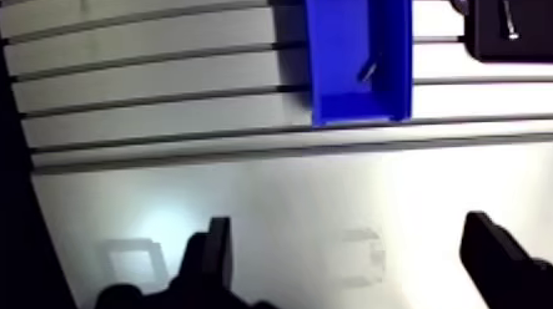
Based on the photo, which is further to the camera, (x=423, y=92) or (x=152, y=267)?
(x=152, y=267)

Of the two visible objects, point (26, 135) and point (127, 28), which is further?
point (26, 135)

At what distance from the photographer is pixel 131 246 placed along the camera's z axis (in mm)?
620

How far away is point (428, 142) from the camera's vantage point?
56.5 cm

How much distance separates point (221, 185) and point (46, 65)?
26.3 cm

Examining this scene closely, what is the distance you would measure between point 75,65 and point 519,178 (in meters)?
0.580

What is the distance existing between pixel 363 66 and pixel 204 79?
0.181 meters

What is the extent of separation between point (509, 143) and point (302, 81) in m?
0.275

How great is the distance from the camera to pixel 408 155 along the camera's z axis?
56.2 centimetres

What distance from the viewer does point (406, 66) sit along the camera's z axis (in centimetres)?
45.8

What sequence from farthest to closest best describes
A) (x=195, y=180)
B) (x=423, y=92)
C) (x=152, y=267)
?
(x=152, y=267) > (x=195, y=180) > (x=423, y=92)

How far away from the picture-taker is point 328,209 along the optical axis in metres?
0.592

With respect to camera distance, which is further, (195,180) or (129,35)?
(195,180)

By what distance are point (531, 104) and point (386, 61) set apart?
8.22 inches

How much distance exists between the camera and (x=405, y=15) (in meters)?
0.438

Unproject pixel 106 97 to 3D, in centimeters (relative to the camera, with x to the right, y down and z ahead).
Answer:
(-20.2, -6.9, 54.6)

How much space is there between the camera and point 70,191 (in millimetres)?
586

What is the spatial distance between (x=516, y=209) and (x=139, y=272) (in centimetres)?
52.9

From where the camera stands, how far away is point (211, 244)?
0.142 metres

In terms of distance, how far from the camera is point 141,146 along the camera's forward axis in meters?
0.575

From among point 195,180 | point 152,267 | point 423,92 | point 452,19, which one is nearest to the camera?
point 452,19

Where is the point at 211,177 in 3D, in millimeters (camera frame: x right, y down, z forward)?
(-78, 28, 575)

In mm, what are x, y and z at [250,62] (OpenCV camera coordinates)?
(-29, -103, 530)
